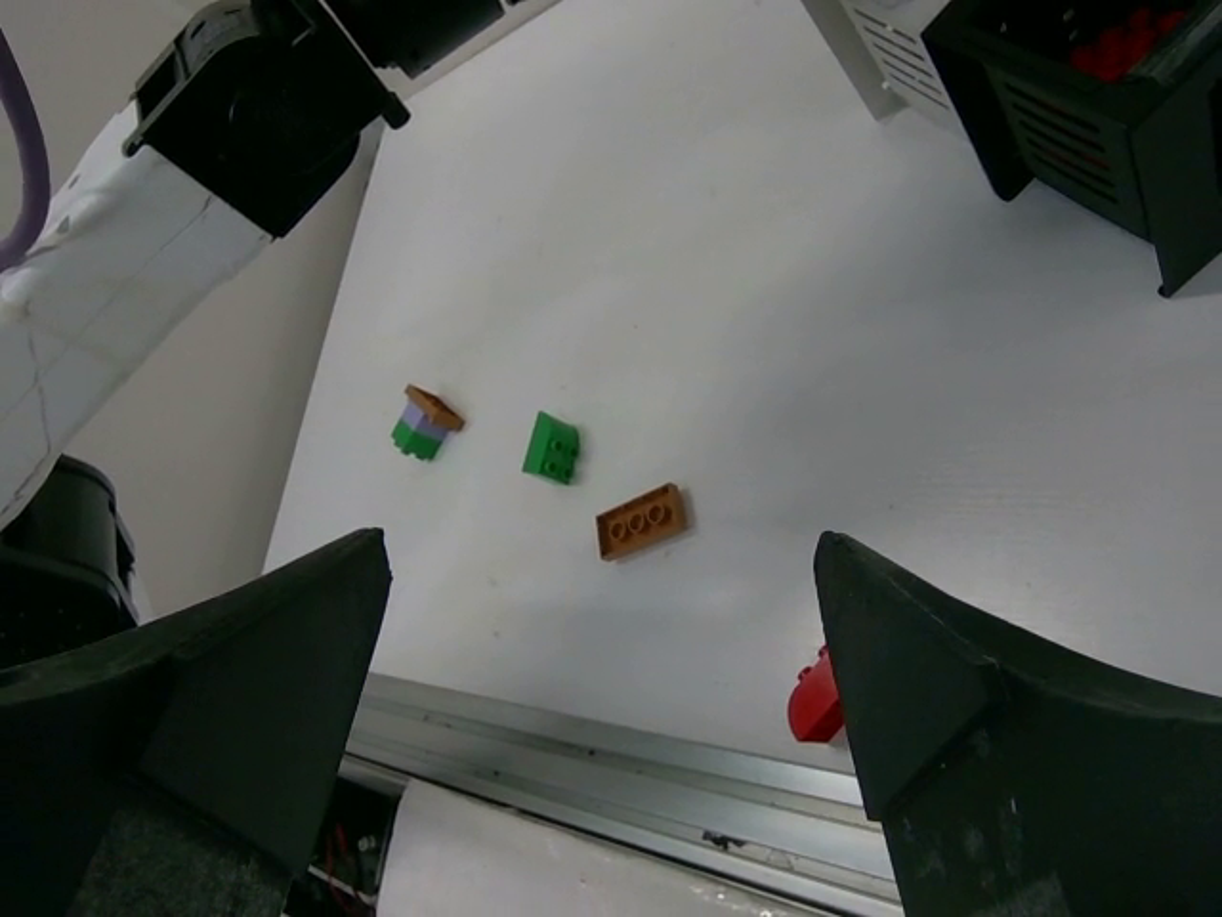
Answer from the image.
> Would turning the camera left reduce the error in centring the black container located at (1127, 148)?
no
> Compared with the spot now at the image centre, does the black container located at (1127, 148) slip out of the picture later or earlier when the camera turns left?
earlier
